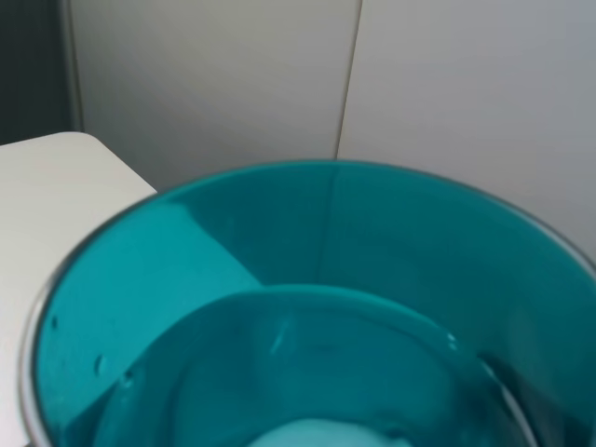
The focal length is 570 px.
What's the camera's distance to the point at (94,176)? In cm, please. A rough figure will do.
49

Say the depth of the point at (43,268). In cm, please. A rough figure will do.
39

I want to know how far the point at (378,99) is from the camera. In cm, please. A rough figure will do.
41

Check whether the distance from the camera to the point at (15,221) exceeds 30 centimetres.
Yes.

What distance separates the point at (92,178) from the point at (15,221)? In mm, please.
77

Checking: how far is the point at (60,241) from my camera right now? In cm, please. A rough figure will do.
42

